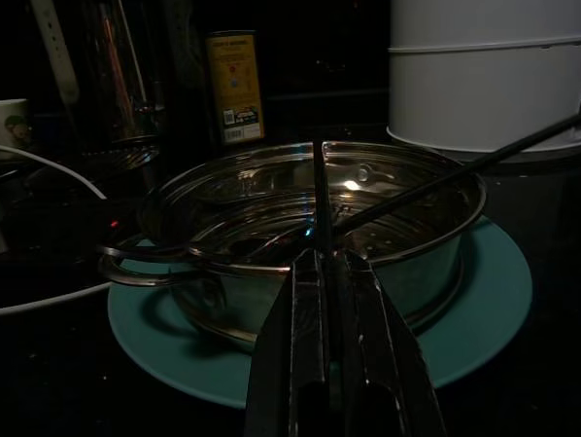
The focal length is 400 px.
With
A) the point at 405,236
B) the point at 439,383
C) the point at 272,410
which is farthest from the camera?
the point at 405,236

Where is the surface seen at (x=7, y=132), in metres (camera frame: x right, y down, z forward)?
(-0.425, -0.128, 0.596)

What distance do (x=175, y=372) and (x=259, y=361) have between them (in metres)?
0.098

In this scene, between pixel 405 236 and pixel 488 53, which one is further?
pixel 488 53

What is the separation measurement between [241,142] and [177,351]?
444 millimetres

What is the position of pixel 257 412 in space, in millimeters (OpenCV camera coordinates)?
(-5, 31, 63)

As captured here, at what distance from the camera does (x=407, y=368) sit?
68 millimetres

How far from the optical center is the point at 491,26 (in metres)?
0.373

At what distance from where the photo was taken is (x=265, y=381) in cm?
6.7

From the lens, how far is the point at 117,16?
429 mm

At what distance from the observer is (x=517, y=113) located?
391mm

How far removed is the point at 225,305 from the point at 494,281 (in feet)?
0.416

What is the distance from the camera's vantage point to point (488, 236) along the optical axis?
21.5 cm

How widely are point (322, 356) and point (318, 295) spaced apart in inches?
0.68

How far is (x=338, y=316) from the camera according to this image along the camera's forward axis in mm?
82

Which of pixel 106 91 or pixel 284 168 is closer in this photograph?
pixel 284 168

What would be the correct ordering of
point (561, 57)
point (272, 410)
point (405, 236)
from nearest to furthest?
point (272, 410), point (405, 236), point (561, 57)

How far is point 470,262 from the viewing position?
204 mm

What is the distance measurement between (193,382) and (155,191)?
0.106 meters

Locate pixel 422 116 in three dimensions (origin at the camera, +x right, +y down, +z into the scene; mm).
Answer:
(154, -120, 455)

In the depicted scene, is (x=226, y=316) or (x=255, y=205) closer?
(x=226, y=316)

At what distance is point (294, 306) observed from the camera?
0.268ft

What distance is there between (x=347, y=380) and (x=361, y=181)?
19.5cm
